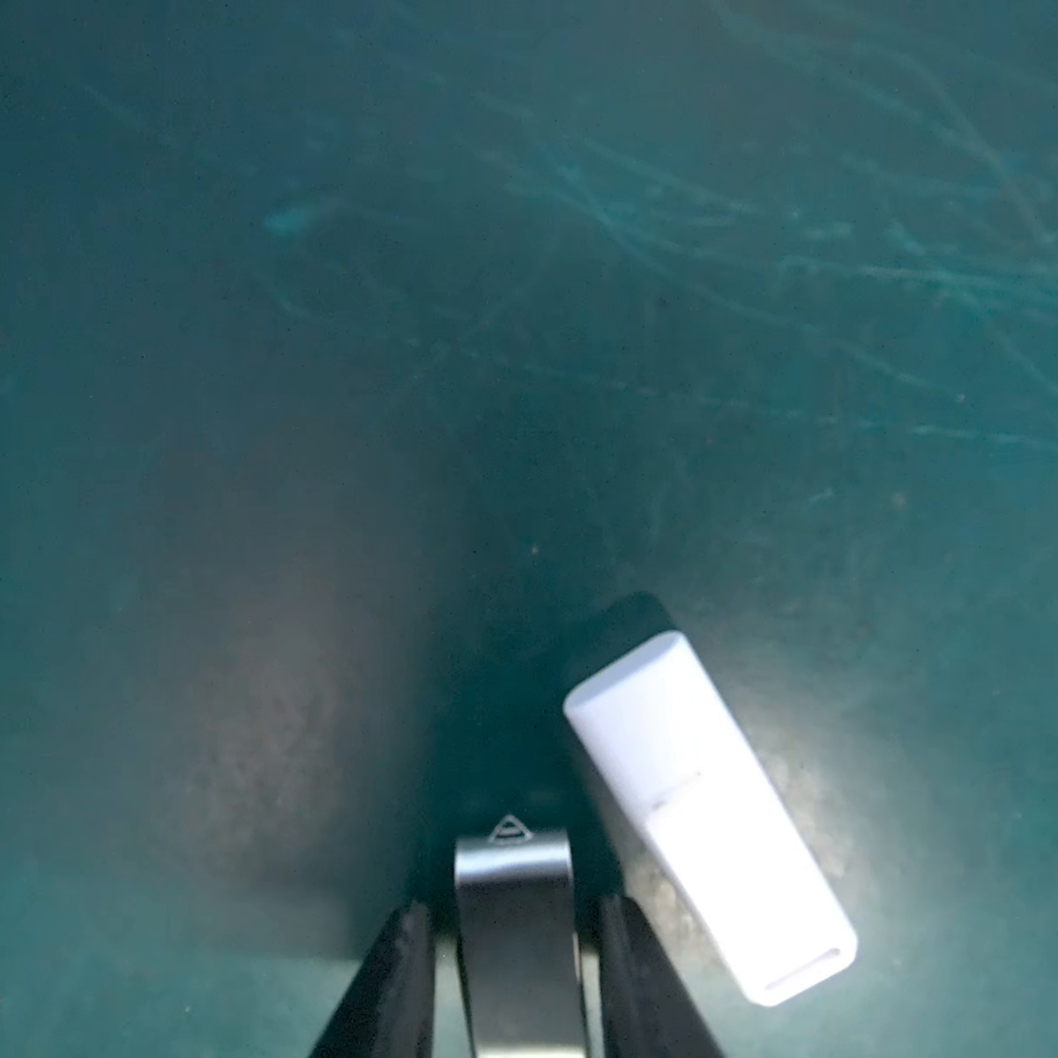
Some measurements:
Question: To grasp the white flash drive at (x=664, y=740), what opening width is needed?
Answer: Approximately 19 millimeters.

Question: wondering how long the white flash drive at (x=664, y=740) is
Answer: 58 millimeters.

